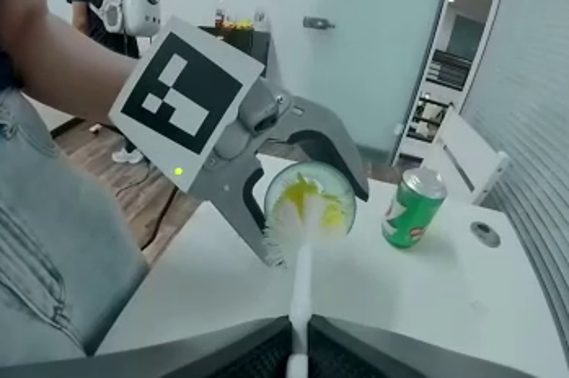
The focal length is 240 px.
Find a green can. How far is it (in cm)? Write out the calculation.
Pixel: (421, 193)
Edge pixels: (394, 199), (433, 216)
Apparent size = √((433 − 394)² + (216 − 199)²) = 43 px
True size ≈ 5.8 cm
Depth = focal length × true size ÷ apparent size = 240 × 5.8 ÷ 43 = 32.4 cm
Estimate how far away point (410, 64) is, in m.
1.649
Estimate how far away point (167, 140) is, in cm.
13.1
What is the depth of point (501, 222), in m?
0.444
